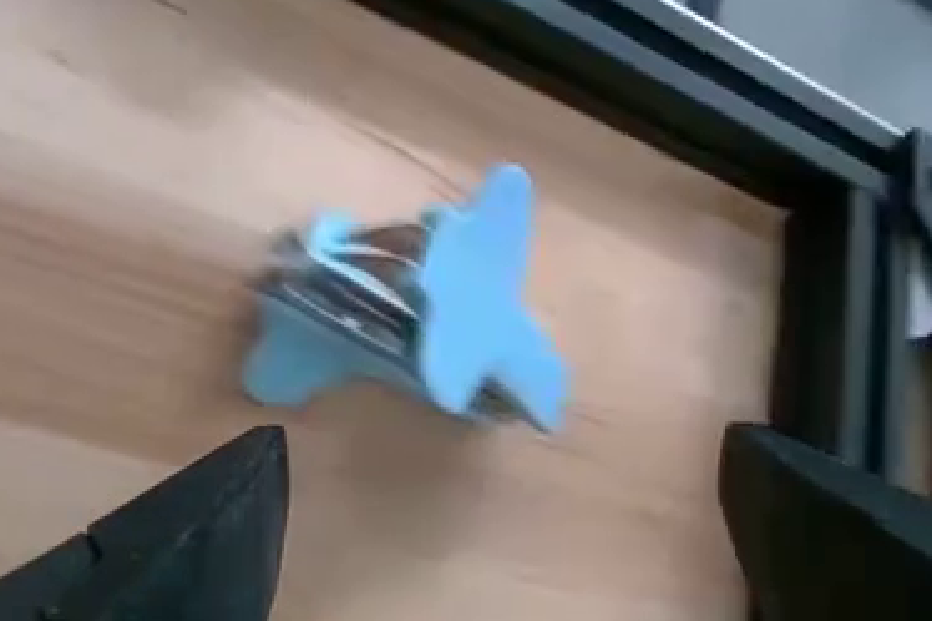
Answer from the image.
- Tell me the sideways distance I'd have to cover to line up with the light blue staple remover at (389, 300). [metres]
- Left by 0.018 metres
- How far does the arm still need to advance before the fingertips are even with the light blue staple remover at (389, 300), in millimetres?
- 10 millimetres
